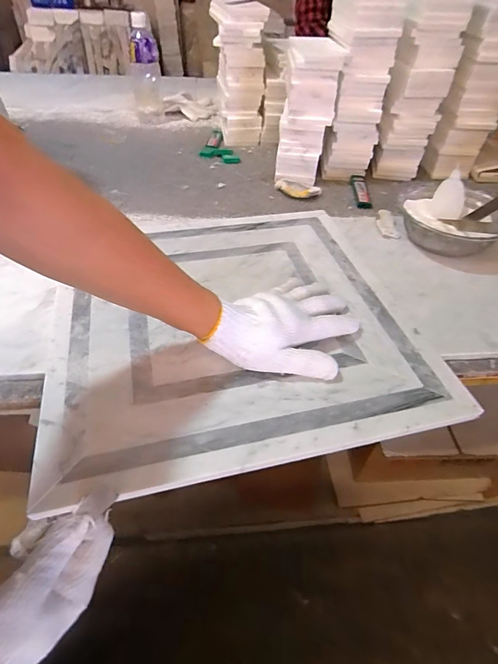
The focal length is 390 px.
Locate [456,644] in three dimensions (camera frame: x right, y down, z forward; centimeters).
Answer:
(48.6, 72.9, 92.0)

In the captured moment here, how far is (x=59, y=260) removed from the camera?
0.279 m

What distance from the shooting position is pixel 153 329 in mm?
434

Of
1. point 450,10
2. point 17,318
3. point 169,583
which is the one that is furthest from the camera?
point 169,583

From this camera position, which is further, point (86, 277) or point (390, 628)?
point (390, 628)

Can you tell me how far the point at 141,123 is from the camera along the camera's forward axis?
0.972m

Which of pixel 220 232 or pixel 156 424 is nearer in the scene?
pixel 156 424

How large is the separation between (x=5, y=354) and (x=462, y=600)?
45.34 inches

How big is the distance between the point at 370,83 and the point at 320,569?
108.1 centimetres

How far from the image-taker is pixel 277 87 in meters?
0.809

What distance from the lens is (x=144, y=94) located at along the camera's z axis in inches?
39.51

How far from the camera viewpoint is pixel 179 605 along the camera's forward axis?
96.7 centimetres

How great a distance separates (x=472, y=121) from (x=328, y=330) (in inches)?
23.10

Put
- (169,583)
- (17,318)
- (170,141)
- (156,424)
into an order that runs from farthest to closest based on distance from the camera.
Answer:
(169,583), (170,141), (17,318), (156,424)

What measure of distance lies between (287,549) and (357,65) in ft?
3.588

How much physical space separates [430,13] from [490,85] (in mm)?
175

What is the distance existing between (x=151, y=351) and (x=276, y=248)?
24.8 centimetres

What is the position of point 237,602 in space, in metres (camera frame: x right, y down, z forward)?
(-0.028, 0.671, 0.975)

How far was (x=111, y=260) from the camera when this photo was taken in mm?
292

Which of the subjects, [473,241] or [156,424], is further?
[473,241]

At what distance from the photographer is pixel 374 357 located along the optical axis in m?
0.420

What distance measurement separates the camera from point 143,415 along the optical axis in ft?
1.164

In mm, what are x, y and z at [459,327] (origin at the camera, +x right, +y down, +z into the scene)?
(249, -5, 467)
